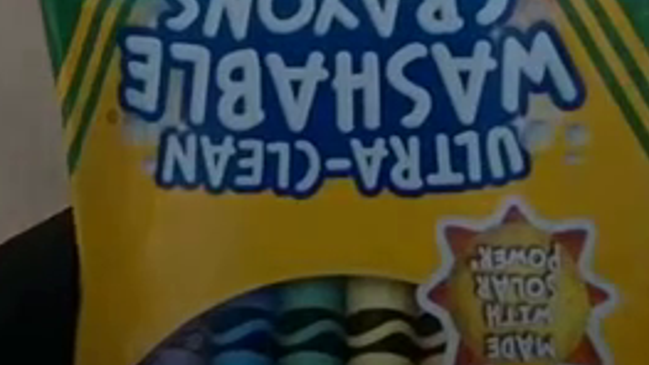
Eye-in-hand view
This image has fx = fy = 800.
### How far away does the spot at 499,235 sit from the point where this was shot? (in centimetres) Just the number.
7.9

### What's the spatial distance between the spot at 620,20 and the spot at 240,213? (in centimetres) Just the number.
4.2

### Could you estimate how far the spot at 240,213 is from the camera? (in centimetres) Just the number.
7.8

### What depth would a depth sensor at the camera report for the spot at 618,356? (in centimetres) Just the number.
7.9

